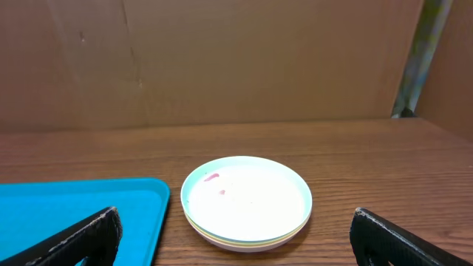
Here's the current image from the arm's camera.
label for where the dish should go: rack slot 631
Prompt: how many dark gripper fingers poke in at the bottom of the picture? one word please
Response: two

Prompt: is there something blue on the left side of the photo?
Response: yes, there is

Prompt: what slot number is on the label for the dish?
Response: the dish goes in slot 631.

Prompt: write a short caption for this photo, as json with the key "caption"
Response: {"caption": "a white dish on a brown wooden surface in front of a robot gripper"}

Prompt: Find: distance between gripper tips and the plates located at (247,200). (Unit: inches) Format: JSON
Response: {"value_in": 10.5}

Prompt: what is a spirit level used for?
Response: it's used to check whether a surface is perfectly horizontal or vertical.

